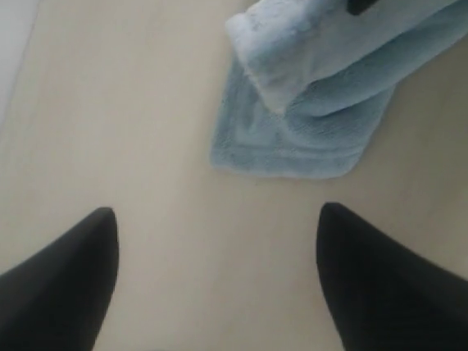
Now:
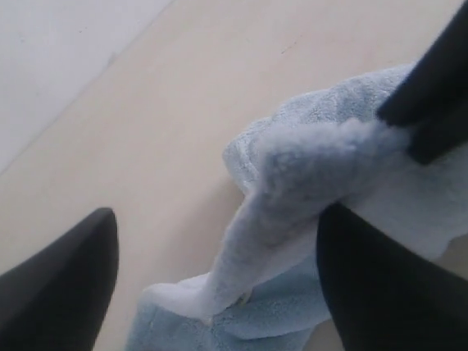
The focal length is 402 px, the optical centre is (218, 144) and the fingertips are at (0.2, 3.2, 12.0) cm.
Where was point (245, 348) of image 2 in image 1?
[323, 123]
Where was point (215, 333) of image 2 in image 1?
[289, 118]
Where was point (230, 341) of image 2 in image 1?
[307, 121]
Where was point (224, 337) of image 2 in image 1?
[300, 119]
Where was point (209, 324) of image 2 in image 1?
[281, 112]
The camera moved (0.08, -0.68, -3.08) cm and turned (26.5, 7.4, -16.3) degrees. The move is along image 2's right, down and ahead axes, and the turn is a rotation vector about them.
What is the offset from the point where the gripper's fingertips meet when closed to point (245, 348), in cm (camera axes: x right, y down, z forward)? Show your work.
Match in image 1: (323, 123)
Lens distortion: too large to triangulate
Depth: about 29.0 cm
Right of the camera: about 1.9 cm
Down from the camera: about 14.5 cm
From the fingertips = (right, down, depth) - fingertips = (1.9, 14.5, 29.0) - (0.2, 3.2, 12.0) = (1.7, 11.3, 17.0) cm
Is that point where the fingertips would close? no
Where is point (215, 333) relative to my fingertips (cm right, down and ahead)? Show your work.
Match in image 1: (289, 118)
Lens distortion: small
With the camera's turn undone = (289, 118) rotated by (-26.5, -7.4, 16.3) degrees = (217, 325)
Parallax in y = 325 - 333 = -8 px, too small to triangulate
Depth: about 30.1 cm
Right of the camera: about -0.2 cm
Down from the camera: about 13.9 cm
From the fingertips = (right, down, depth) - fingertips = (-0.2, 13.9, 30.1) - (0.2, 3.2, 12.0) = (-0.4, 10.7, 18.1) cm
Is that point where the fingertips would close? no
